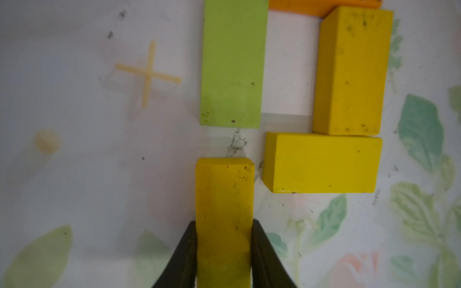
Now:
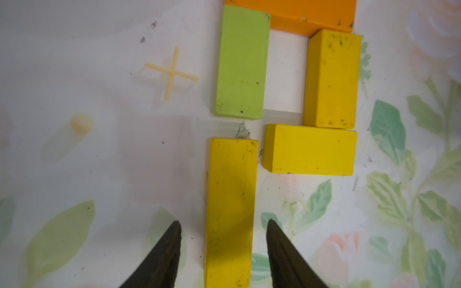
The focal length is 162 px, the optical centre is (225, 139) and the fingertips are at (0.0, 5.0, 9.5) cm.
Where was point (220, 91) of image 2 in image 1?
[205, 97]
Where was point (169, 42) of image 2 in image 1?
[143, 36]
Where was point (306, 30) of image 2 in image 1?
[317, 9]
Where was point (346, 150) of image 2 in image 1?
[367, 162]
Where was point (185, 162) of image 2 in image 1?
[170, 180]
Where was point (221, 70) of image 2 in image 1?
[205, 69]
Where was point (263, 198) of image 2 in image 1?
[264, 217]
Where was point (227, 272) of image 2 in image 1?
out of view
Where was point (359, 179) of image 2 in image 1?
[381, 192]
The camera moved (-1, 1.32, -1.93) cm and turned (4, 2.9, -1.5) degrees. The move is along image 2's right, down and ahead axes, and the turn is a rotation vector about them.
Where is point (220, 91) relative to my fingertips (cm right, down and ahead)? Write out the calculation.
In image 1: (205, 97)
Lens distortion: small
Corrected for the turn = (205, 97) rotated by (-4, -2.9, 1.5) degrees = (198, 108)
Disparity in x = 198 - 220 = -22 px
Pixels from centre = 198 - 225 = -27 px
Depth = (focal length · move right - pixels from centre · move ahead) / disparity = (162 · (-1) - (-27) · (-1.93)) / (-22) = (-162 - 52.11) / (-22) = -214.11 / (-22) = 9.7 cm
Right of the camera ≈ -0.3 cm
Down from the camera ≈ -2.7 cm
Offset = (right, down, depth) - fingertips = (-0.3, -2.7, 9.7) - (0.0, 5.0, 9.5) = (-0.3, -7.7, 0.2) cm
Between the fingers? no
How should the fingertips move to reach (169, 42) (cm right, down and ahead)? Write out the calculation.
In image 1: (143, 36)
Lens distortion: small
Corrected for the turn = (143, 36) rotated by (-4, -2.9, 1.5) degrees = (139, 47)
Disparity in x = 139 - 169 = -30 px
Pixels from centre = 139 - 225 = -86 px
Depth = (focal length · move right - pixels from centre · move ahead) / disparity = (162 · (-1) - (-86) · (-1.93)) / (-30) = (-162 - 165.98) / (-30) = -327.98 / (-30) = 10.9 cm
Right of the camera ≈ -3.7 cm
Down from the camera ≈ -6.1 cm
Offset = (right, down, depth) - fingertips = (-3.7, -6.1, 10.9) - (0.0, 5.0, 9.5) = (-3.7, -11.1, 1.4) cm
Between the fingers? no
